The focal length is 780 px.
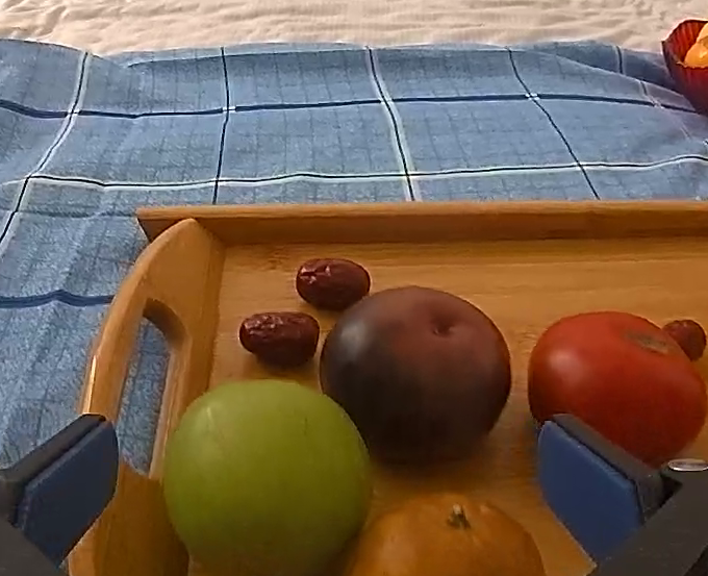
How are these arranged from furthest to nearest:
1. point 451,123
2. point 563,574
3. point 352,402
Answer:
1. point 451,123
2. point 352,402
3. point 563,574

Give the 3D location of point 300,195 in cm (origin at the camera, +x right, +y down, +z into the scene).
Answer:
(-3.0, -5.1, 42.9)

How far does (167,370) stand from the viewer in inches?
11.63

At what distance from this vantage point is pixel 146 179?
0.43 metres

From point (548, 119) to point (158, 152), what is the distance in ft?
0.87

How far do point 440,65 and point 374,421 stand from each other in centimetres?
39.5

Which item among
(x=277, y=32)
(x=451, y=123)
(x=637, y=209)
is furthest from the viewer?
(x=277, y=32)

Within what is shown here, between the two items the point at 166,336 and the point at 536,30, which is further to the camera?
the point at 536,30

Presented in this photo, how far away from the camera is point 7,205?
0.40 m

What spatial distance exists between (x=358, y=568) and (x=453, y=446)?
0.08 m

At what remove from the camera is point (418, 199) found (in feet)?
1.43

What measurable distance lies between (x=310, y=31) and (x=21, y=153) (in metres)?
0.33

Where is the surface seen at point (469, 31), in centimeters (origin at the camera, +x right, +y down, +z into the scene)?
(10.8, -23.8, 69.3)

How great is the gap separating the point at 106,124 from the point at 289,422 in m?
0.35

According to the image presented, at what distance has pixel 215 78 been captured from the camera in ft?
1.83

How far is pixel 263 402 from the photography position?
0.693ft

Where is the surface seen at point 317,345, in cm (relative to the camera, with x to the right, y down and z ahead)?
(-1.5, 2.3, 30.9)

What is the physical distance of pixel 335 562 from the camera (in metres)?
0.23

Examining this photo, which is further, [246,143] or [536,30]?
[536,30]

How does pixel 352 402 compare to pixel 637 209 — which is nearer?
pixel 352 402

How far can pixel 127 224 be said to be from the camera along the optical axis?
39.7 cm

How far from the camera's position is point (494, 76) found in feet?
1.89

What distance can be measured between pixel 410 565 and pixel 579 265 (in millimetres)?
225
